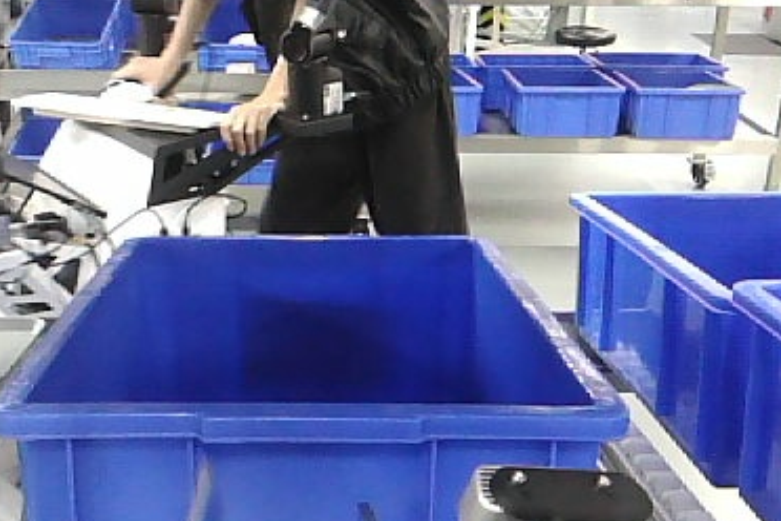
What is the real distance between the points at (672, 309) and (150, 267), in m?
0.492
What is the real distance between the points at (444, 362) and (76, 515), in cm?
52.2
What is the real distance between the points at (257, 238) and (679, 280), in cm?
39.2
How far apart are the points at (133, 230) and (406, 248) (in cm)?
90.3
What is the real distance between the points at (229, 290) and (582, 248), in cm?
46.1
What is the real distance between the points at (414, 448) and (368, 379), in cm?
45.9
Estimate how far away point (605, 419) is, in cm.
56.3
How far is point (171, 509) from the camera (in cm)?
59.2
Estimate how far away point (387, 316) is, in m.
1.025
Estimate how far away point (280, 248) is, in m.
1.008
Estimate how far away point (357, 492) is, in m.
0.593
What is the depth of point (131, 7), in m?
2.212
